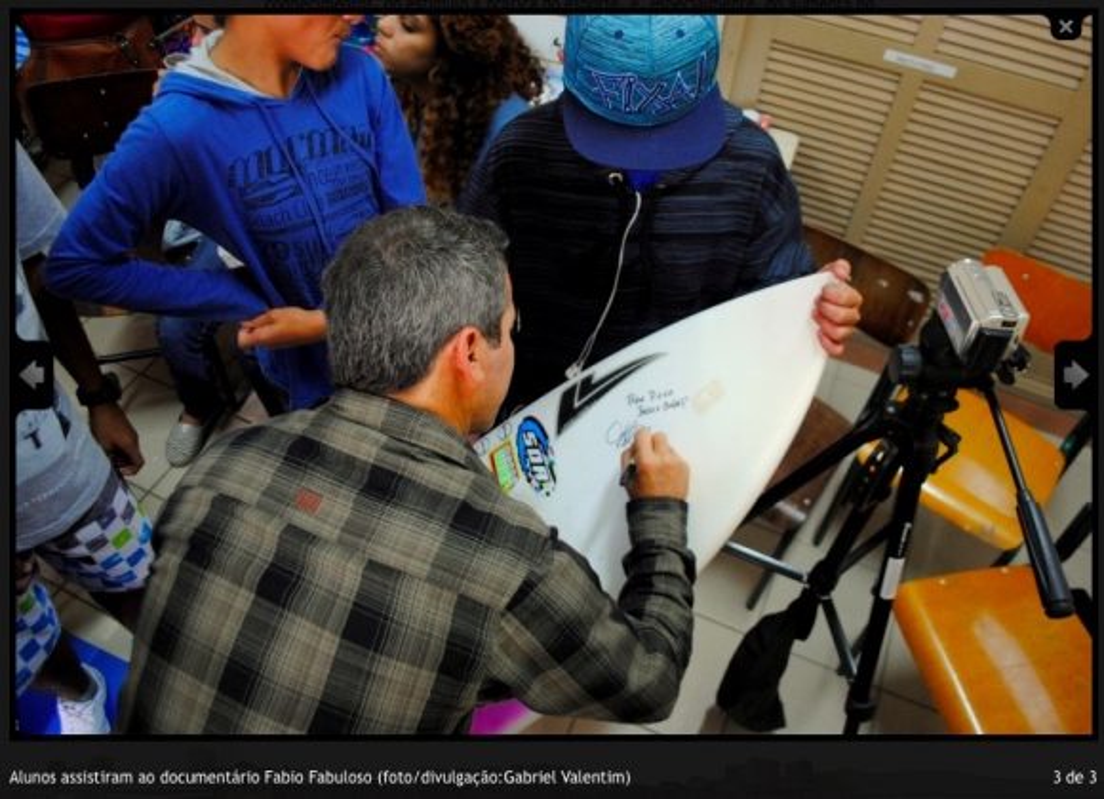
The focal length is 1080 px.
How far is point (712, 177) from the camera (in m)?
1.681
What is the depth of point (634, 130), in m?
1.510
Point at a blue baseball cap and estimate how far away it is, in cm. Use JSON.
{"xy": [644, 90], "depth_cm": 145.6}
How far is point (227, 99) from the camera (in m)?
1.628
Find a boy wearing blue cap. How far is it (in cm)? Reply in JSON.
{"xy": [638, 198], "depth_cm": 169.3}
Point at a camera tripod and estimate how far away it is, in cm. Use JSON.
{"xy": [916, 461], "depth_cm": 155.3}
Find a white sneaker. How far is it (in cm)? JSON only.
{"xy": [86, 710], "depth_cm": 185.7}
